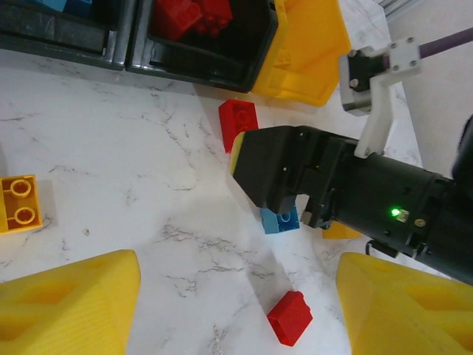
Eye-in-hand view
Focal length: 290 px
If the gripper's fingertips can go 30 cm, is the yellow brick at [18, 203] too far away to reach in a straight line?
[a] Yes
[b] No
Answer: [b] No
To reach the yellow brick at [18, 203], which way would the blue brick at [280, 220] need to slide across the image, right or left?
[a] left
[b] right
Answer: [a] left
